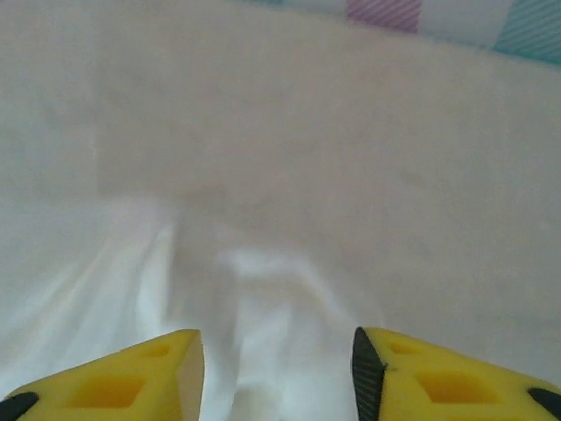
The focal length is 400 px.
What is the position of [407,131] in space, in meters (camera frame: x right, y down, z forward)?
(0.129, -0.081, 0.410)

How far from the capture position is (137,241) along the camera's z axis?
399mm

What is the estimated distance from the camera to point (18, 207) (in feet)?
1.434

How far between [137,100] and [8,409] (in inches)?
18.49

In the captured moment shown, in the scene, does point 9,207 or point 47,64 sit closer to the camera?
point 9,207

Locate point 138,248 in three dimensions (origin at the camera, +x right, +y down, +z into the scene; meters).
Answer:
(-0.141, 0.038, 0.395)

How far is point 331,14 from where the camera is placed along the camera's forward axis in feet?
1.651

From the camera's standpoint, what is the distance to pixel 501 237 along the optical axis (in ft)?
1.156

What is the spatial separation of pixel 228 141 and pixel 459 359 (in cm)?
38.6

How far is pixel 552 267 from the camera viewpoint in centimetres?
33.7

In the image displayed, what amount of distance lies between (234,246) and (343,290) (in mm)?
109

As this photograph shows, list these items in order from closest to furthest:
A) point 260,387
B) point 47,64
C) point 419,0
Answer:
1. point 260,387
2. point 419,0
3. point 47,64

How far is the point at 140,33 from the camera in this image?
531mm

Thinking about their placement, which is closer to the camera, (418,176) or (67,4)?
(418,176)

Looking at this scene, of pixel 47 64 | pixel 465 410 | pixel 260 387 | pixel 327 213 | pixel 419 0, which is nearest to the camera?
pixel 465 410

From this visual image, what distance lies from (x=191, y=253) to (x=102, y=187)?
13.6 centimetres

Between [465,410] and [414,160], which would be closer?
[465,410]

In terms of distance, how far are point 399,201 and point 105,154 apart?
1.062 ft

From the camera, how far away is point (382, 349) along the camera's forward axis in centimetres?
7.8

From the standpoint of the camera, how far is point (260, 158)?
42.1 centimetres

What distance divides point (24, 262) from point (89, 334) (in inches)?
4.58

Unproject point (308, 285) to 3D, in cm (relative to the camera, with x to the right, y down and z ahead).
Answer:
(2.4, 6.6, 35.8)

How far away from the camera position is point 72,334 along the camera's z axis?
0.367 m
